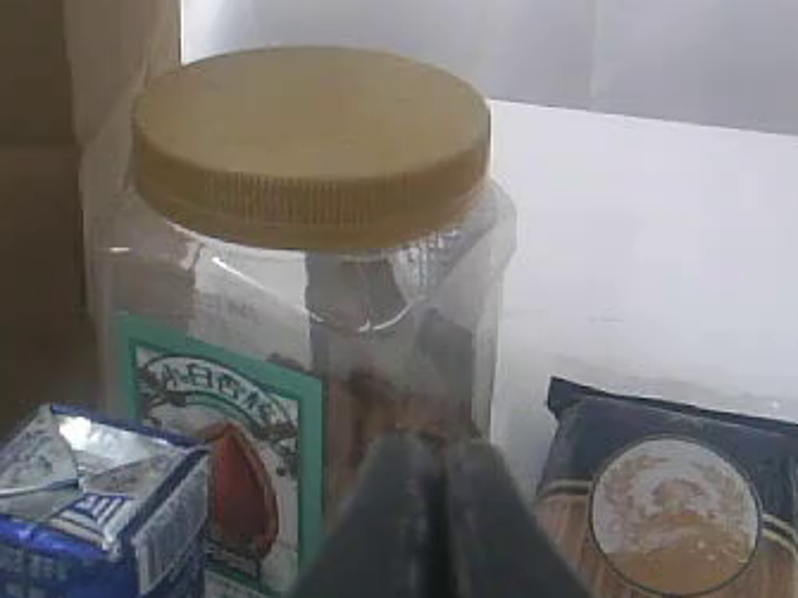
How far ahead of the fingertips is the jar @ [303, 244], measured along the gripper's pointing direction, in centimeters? ~15.4 cm
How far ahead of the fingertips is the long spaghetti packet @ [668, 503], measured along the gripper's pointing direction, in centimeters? ~21.6 cm
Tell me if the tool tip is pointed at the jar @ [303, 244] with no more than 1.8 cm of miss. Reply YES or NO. NO
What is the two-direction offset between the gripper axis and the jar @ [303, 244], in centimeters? left 2.7 cm and down 3.0 cm
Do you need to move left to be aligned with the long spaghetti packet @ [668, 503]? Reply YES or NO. NO
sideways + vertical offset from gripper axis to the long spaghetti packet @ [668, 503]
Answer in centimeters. right 7.8 cm and down 14.3 cm
